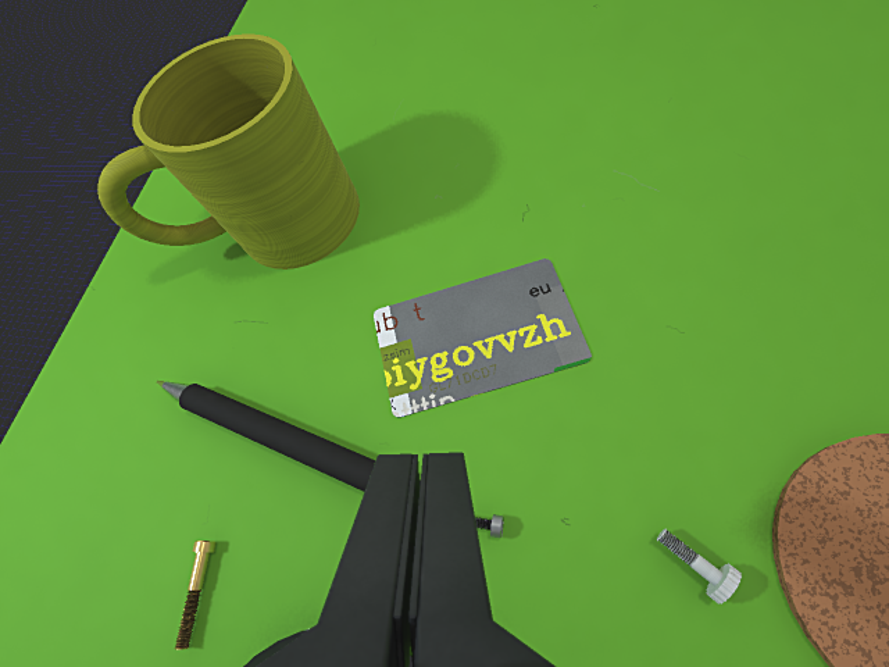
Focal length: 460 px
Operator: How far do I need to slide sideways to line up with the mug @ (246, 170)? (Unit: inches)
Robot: Roughly 2.9 inches to the left for the mug @ (246, 170).
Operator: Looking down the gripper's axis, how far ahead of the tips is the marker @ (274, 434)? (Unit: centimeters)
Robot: 8.9 centimeters from the fingertips.
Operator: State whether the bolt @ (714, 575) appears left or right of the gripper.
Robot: The bolt @ (714, 575)? right.
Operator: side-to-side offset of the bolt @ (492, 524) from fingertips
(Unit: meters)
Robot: Estimate: 0.021 meters to the right.
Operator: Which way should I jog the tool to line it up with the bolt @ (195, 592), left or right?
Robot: Left, no doubt.
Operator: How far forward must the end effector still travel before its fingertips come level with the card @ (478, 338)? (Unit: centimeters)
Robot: The card @ (478, 338): 11.5 centimeters.
